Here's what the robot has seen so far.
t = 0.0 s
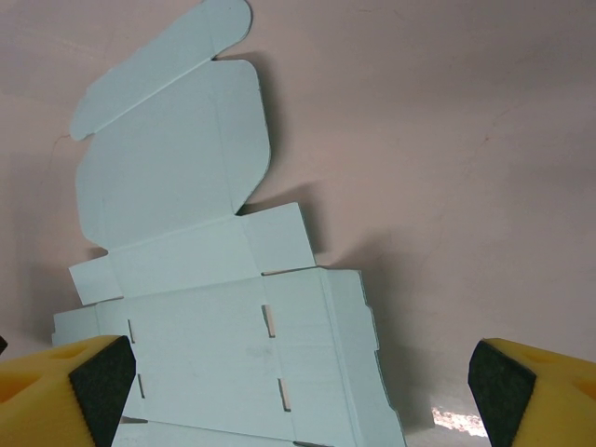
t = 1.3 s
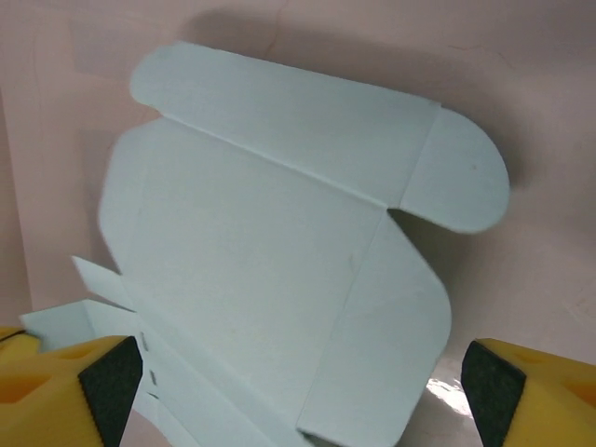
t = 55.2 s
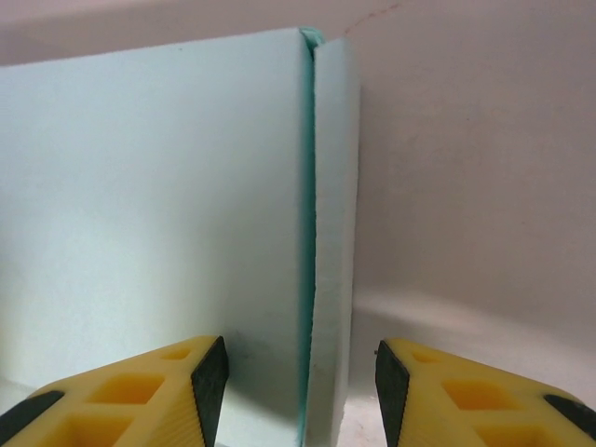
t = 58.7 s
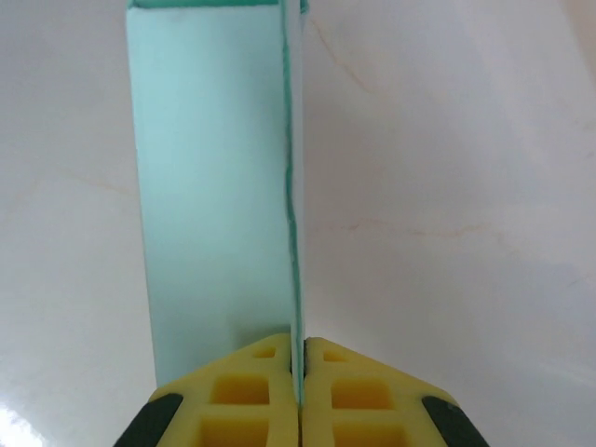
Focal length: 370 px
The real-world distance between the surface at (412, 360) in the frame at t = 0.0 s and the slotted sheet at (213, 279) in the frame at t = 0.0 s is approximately 5.2 inches.
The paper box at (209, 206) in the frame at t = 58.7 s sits 3.7 inches from the camera.
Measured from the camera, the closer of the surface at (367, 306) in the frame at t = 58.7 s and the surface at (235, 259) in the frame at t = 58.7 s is the surface at (235, 259) in the frame at t = 58.7 s.
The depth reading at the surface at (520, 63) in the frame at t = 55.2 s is 3.8 inches.
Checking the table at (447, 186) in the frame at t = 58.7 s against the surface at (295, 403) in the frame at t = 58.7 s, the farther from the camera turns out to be the table at (447, 186) in the frame at t = 58.7 s.
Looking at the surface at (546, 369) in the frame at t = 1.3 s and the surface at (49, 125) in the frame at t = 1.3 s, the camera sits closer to the surface at (546, 369) in the frame at t = 1.3 s.
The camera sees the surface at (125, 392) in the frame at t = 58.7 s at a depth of 8.3 inches.
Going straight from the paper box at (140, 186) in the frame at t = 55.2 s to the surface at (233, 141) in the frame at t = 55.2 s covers 1.2 inches.
